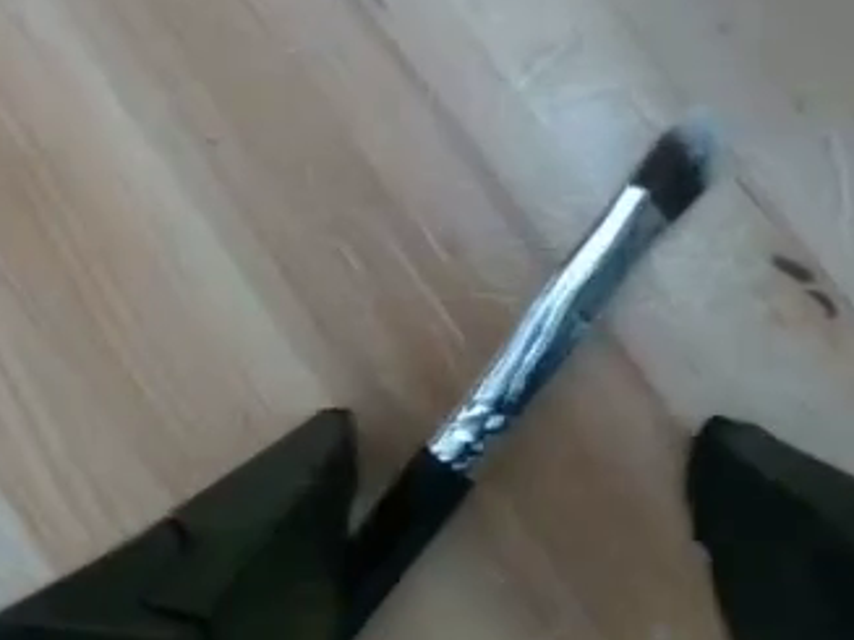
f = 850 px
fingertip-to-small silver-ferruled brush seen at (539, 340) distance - 20 mm
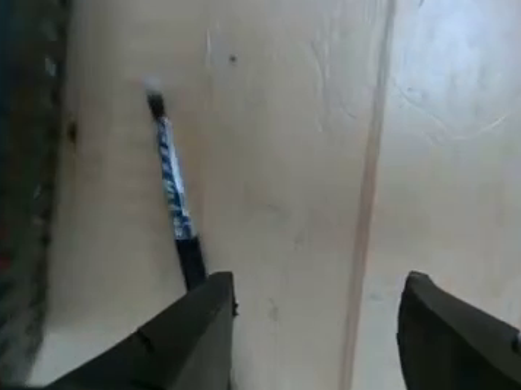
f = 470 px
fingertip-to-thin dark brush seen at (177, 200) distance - 43 mm
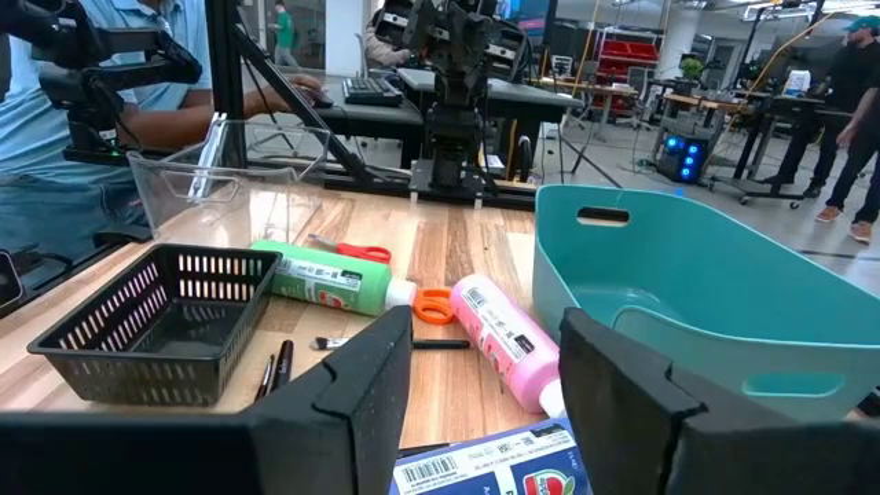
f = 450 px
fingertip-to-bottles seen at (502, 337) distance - 243 mm
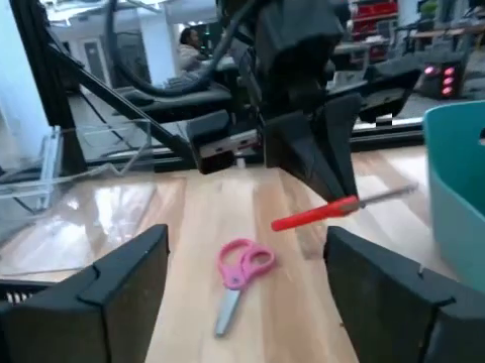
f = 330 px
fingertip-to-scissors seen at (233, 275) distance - 200 mm
